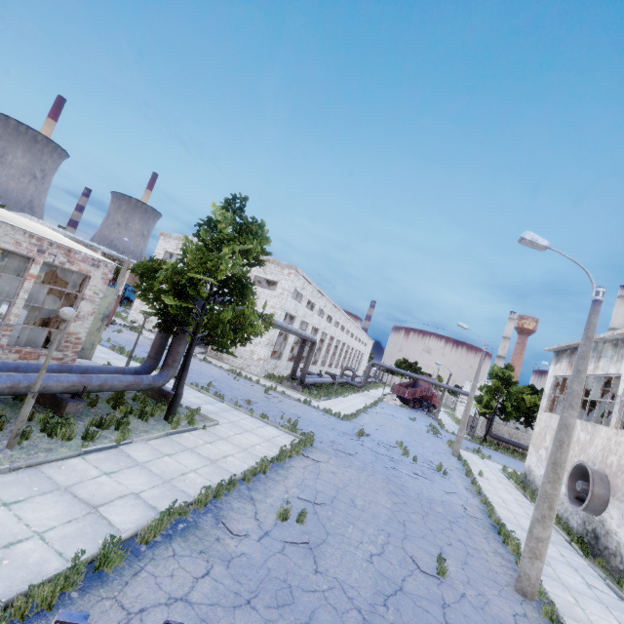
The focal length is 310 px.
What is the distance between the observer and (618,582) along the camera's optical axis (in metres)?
11.2

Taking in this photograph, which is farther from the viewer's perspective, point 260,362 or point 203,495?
point 260,362

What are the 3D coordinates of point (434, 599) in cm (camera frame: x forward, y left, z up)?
(710, -279, -654)

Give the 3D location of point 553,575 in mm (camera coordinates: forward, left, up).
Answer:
(10195, -7885, -8618)

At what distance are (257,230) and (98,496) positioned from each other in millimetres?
9569

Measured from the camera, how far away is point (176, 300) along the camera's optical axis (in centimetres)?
1106

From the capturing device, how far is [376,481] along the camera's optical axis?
13219 millimetres

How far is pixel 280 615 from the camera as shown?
5.34 meters

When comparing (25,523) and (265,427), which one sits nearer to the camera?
(25,523)

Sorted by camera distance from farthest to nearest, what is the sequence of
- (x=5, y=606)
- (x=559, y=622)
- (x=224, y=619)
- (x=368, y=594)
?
(x=559, y=622)
(x=368, y=594)
(x=224, y=619)
(x=5, y=606)

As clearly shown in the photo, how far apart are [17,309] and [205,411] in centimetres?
793

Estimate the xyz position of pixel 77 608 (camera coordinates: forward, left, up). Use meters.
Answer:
(4.37, 3.28, -4.16)

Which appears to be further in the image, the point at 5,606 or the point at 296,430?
the point at 296,430

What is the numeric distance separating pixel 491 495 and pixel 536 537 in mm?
9858

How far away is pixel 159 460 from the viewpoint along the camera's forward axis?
8945mm

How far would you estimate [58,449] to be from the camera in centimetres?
783

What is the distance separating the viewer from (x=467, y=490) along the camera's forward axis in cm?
1623

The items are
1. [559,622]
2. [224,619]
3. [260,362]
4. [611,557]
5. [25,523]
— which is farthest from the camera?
[260,362]

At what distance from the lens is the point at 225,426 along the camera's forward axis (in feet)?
44.3

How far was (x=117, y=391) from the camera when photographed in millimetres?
11023

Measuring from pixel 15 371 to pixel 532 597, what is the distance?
15499 millimetres

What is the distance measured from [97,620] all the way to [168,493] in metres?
3.33

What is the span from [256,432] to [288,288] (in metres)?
18.7
